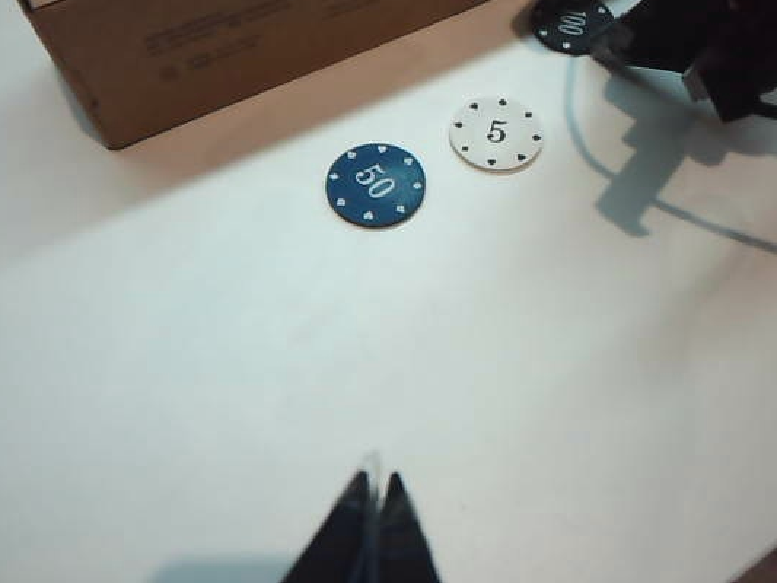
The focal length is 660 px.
Q1. Find the gripper-frame vertical offset from the pointing axis to the black chip seen at x=567, y=21. Tell me briefly.
A1. About 18 mm up.

Q2. Find the gripper-frame vertical offset from the pointing axis to the box seen at x=175, y=0. Tell me briefly.
A2. About 39 mm up.

Q3. In image terms, is the white chip seen at x=496, y=134 left of the end effector?
A3. nope

Q4. Tell me which way, left or right, the TCP should go for the black chip seen at x=567, y=21. Tell me briefly.
A4. Right, judging by the image.

Q5. How far ahead along the tool axis is the white chip seen at x=496, y=134 from the TCP? Tell me briefly.
A5. About 190 mm along the axis.

Q6. How far left or right should I steer the arm to line up with the box seen at x=175, y=0? Tell me briefly.
A6. About 82 mm left.

